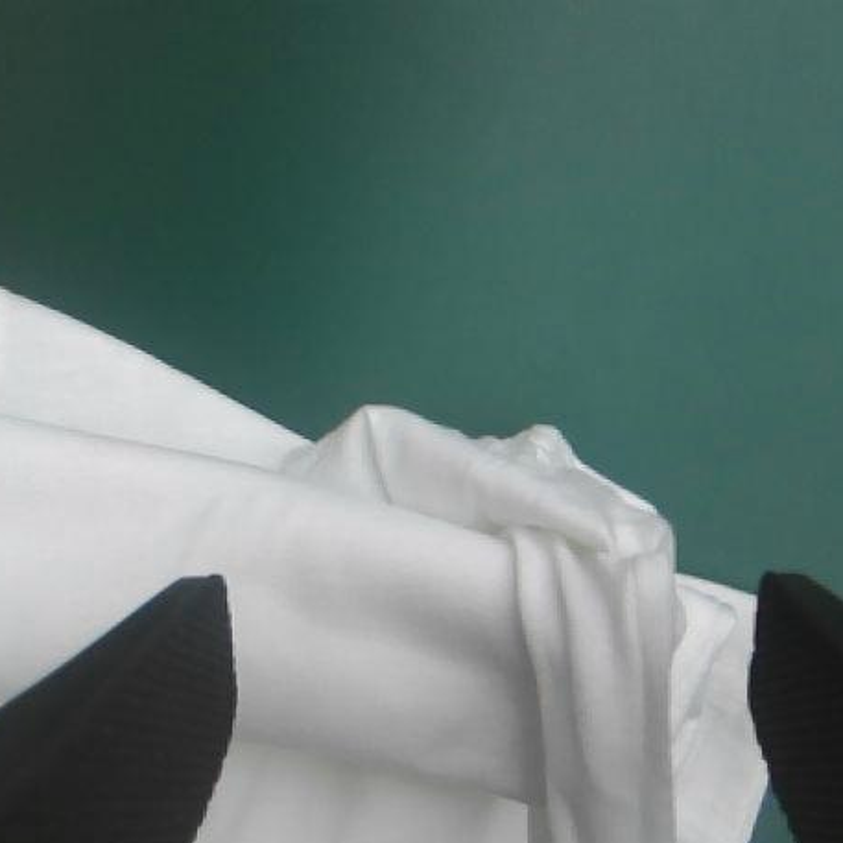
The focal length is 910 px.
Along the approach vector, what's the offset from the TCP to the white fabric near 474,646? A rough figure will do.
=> Roughly 6 centimetres.
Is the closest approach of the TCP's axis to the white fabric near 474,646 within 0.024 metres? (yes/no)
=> No.
